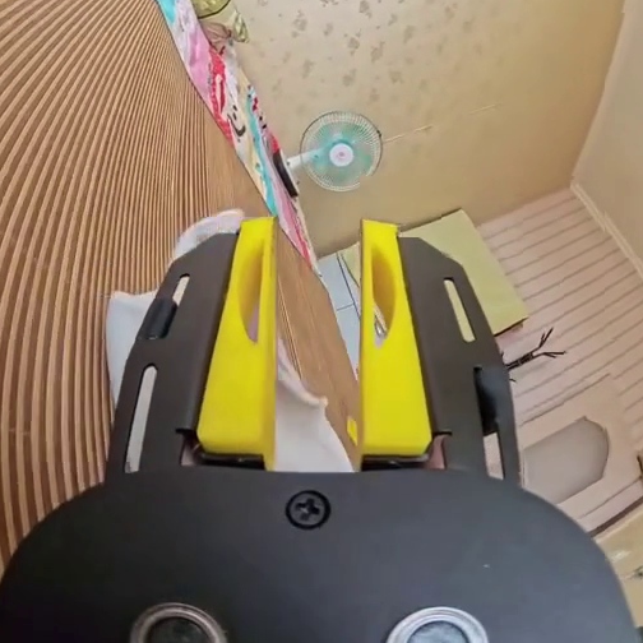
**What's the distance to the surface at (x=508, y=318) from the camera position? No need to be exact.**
roughly 2.8 metres

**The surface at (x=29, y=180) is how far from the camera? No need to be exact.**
roughly 0.2 metres

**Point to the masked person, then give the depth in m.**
This photo doesn't show any masked person.

